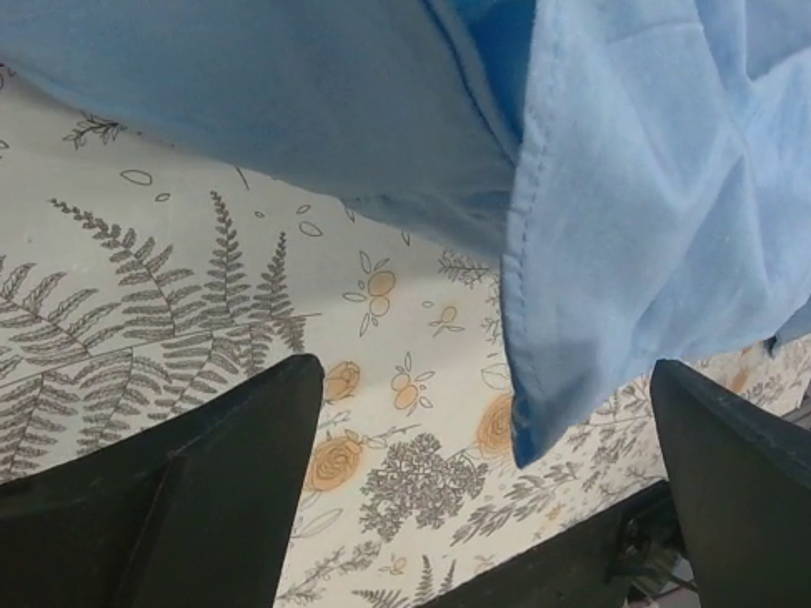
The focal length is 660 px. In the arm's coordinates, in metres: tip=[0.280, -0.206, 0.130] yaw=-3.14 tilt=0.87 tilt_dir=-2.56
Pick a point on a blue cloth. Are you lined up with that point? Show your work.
Blue cloth: at (620, 94)
Where the gripper would land if it went straight down: (483, 371)
Gap right in the image: about 0.025 m
Gap up in the image: about 0.060 m
Image right, in the arm's axes = (cos(yaw), sin(yaw)) = (cos(-3.14), sin(-3.14)) = (-1.000, -0.002)
Image up, in the arm's axes = (-sin(yaw), cos(yaw)) = (0.002, -1.000)
Move = gap right * image right + gap up * image up = 0.025 * (-1.000, -0.002) + 0.060 * (0.002, -1.000) = (-0.025, -0.060) m
Goal = tip + move = (0.280, -0.206) + (-0.025, -0.060) = (0.255, -0.266) m
Length of the move = sqrt((-0.025)^2 + (-0.060)^2) = 0.065 m
Lined up (within 0.02 m)? 0.065 >= 0.02, so no
